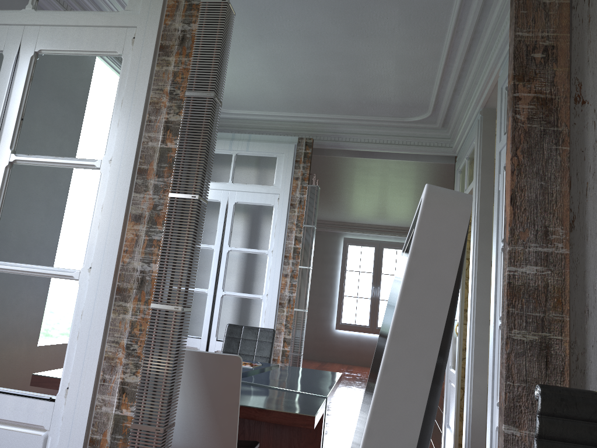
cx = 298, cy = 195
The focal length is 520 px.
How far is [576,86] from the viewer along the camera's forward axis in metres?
1.72

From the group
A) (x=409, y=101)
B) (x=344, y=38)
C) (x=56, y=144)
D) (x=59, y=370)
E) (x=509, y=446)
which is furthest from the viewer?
(x=409, y=101)

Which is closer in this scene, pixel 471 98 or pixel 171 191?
pixel 171 191

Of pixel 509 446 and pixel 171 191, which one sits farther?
pixel 171 191

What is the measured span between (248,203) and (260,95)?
3.56 ft

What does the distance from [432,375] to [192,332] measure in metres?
5.38

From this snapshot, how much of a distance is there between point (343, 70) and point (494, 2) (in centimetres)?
138

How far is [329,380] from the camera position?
3.55 m

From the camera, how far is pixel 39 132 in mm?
2101

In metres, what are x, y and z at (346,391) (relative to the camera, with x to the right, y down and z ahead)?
(0.68, 2.79, 7.33)

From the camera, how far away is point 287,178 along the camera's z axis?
5129 millimetres

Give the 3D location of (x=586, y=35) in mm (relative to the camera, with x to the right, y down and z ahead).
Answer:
(978, -542, 1751)

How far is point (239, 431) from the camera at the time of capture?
2.87 metres

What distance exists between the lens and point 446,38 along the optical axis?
11.4ft

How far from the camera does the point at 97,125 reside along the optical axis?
6.78ft

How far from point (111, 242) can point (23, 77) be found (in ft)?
2.75

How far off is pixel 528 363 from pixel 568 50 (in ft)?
3.33

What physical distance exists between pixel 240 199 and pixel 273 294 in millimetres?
999

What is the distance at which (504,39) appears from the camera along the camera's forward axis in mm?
3068

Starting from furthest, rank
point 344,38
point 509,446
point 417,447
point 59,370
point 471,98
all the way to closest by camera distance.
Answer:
point 471,98 > point 344,38 > point 59,370 > point 509,446 > point 417,447

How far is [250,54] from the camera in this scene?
404 cm

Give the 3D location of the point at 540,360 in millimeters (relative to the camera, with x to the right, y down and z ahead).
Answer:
(711, 485, 1519)
